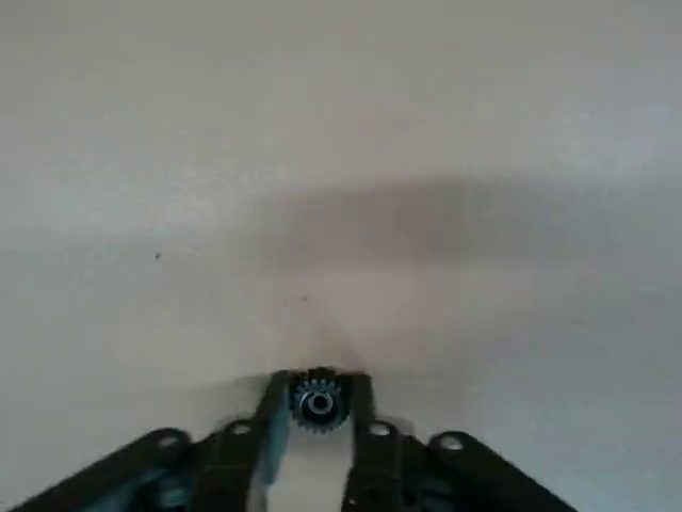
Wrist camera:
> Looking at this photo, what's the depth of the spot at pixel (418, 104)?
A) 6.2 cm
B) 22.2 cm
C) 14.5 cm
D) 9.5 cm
C)
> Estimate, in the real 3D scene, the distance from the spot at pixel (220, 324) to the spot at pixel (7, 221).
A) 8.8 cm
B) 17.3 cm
A)
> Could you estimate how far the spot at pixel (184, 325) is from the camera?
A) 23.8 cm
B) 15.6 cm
B)
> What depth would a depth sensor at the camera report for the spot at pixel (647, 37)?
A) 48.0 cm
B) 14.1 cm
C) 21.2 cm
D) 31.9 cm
B)
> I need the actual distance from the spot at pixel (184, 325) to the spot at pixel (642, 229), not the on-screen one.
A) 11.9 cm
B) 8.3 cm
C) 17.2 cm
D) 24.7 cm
C)
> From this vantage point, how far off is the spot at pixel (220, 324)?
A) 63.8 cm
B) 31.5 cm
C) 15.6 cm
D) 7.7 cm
C)
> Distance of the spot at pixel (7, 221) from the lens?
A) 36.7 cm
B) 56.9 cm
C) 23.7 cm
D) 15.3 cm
D)
